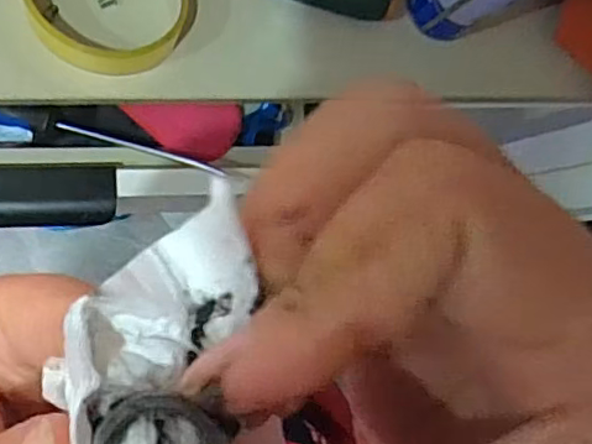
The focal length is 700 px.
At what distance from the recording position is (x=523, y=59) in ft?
1.671

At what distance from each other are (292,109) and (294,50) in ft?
0.169

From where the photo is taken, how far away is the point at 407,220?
90 millimetres

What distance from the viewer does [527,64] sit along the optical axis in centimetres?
51.1

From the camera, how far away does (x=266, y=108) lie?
51.4 cm

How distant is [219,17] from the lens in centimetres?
46.0

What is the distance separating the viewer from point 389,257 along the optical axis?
90 mm

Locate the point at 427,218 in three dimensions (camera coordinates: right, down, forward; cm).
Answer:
(1.5, 0.0, 8.9)

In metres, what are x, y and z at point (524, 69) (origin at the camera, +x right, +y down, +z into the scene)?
(0.150, -0.101, 0.511)

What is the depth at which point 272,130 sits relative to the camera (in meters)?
0.514

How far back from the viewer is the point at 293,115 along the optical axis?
20.15 inches

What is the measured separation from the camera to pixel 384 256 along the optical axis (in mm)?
90

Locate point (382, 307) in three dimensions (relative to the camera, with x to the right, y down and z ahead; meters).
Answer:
(0.010, 0.011, 0.090)
